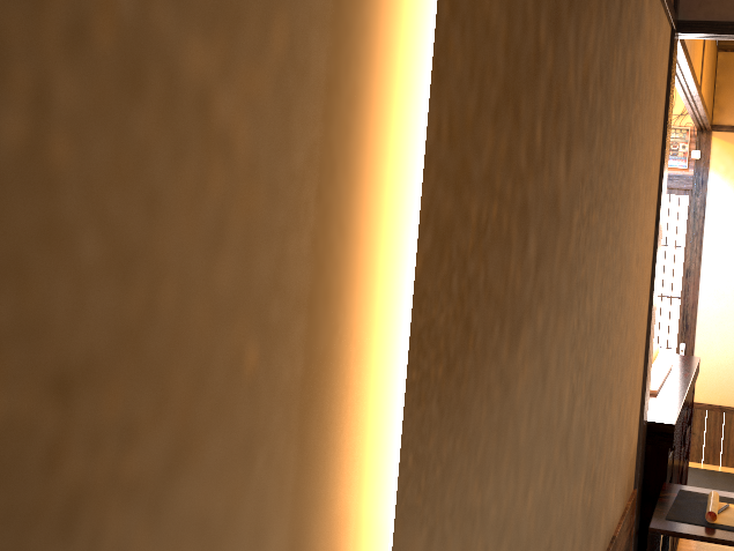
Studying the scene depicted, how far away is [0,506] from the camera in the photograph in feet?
1.90

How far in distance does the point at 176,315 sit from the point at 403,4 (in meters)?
0.55

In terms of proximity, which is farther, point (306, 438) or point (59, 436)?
point (306, 438)

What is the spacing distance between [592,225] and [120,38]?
1694 millimetres

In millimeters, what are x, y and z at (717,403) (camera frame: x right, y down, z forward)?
(2560, 942, 7396)

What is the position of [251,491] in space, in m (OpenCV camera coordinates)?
(-0.10, 0.18, 0.89)

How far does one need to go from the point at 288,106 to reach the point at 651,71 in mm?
2455

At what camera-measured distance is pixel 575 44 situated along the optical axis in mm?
1803

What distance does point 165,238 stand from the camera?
0.71 metres

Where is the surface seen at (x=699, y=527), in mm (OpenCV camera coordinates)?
(1056, 799, 3238)

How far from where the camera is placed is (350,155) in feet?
3.36

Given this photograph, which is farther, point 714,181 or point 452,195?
point 714,181

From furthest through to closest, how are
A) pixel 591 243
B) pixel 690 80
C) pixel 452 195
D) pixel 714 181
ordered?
1. pixel 714 181
2. pixel 690 80
3. pixel 591 243
4. pixel 452 195

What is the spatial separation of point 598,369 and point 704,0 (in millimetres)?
1828

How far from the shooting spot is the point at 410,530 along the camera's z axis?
113 cm

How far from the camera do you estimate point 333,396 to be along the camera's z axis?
1.05 m

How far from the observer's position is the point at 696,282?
7402 millimetres

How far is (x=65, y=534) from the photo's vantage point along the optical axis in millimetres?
640

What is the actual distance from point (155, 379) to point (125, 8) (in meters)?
0.25

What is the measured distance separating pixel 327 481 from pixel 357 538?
144 mm

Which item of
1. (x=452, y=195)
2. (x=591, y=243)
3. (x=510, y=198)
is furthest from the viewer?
(x=591, y=243)

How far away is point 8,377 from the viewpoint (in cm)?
57

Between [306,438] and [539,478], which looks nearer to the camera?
[306,438]
